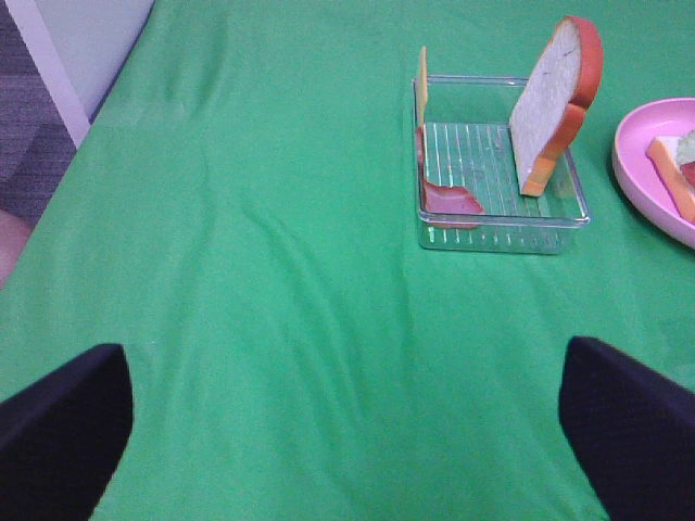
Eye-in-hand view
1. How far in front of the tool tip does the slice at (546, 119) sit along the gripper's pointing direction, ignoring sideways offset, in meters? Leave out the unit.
0.361
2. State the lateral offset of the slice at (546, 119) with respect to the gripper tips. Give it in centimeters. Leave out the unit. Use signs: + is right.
+17.7
